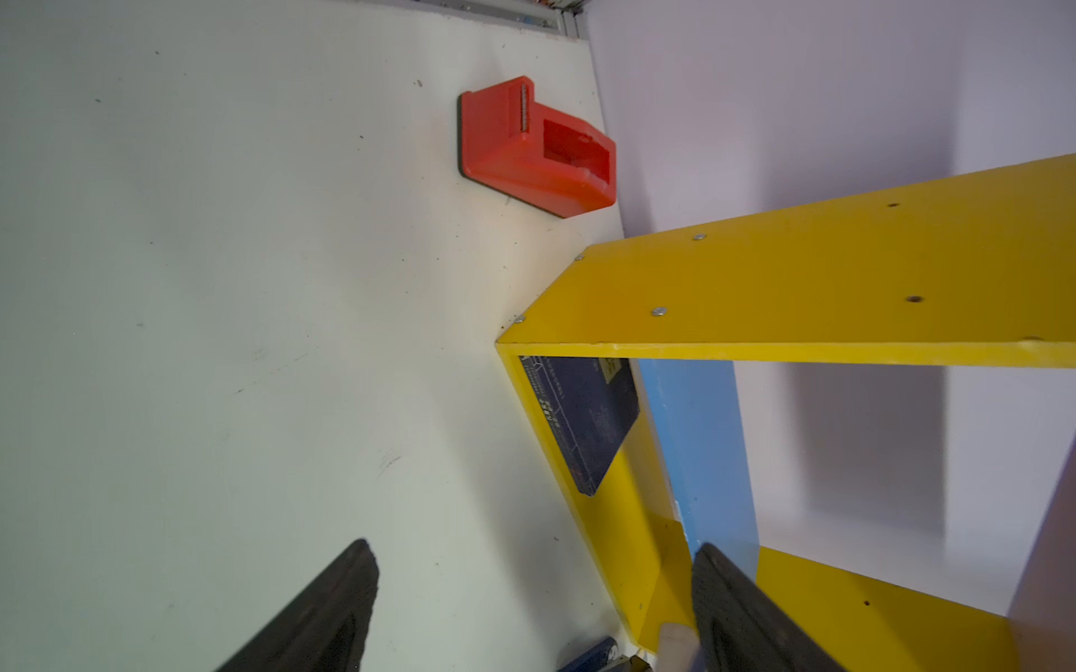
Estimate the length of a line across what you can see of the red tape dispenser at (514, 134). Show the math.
Physical size ≈ 15.9 cm
Edges: (459, 111), (616, 178)
Size in pixels = √((616 − 459)² + (178 − 111)²) = 171 px
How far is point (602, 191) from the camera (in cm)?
36.1
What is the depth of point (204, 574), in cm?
18.8
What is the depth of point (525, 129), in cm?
27.6
